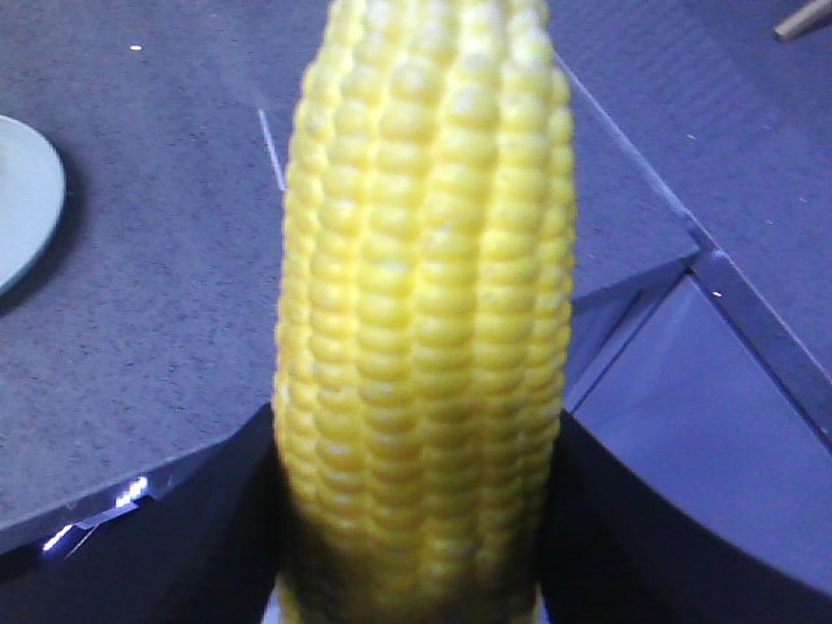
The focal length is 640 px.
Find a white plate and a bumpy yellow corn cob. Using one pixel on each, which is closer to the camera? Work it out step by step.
White plate: at (30, 163), depth ≈ 50.2 cm
Bumpy yellow corn cob: at (429, 230), depth ≈ 8.6 cm
Depths: 8.6 < 50.2
Answer: bumpy yellow corn cob
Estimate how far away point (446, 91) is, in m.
0.084
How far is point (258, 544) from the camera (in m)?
0.091
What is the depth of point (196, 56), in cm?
58.5
